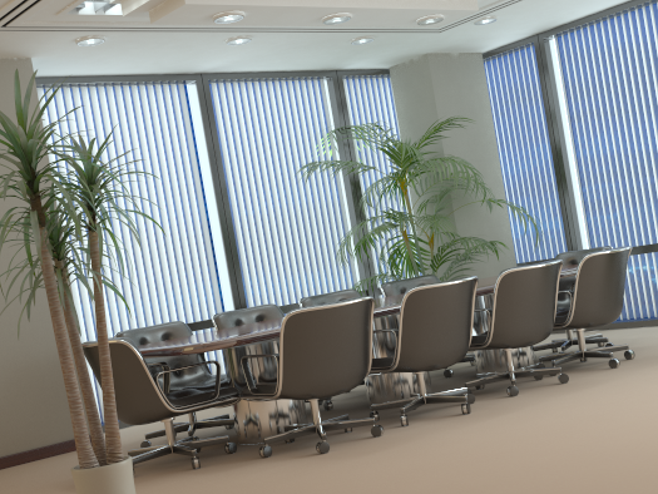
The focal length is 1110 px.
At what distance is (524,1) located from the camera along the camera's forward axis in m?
9.58

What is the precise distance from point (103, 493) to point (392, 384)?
3.66m

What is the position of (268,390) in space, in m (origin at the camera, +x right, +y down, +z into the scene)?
(-0.36, 0.86, 6.58)

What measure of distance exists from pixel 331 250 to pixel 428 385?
3386mm

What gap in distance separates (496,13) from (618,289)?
9.96 ft

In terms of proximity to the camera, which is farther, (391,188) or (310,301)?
(391,188)

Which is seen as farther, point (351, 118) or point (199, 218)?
point (351, 118)

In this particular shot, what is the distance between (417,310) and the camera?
6.82m

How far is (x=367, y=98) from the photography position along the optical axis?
38.6 ft

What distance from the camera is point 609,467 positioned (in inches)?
187

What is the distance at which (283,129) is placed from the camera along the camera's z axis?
11.0 meters

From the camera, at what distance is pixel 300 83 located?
443 inches

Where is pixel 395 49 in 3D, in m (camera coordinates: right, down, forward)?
(0.64, -1.91, 10.77)

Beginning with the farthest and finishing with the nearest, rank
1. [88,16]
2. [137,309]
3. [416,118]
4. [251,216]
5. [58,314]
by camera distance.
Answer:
[416,118] → [251,216] → [137,309] → [88,16] → [58,314]

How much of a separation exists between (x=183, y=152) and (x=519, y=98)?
370 cm

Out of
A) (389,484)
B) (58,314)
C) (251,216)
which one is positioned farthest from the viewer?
(251,216)

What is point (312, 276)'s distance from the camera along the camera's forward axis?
11050mm

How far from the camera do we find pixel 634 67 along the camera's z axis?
34.5 feet

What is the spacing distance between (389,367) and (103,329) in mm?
2701

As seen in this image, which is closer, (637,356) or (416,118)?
(637,356)

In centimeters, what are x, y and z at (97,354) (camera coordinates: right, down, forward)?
(-139, 64, 662)

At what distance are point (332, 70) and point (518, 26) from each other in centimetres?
192

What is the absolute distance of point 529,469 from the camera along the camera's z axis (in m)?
4.97
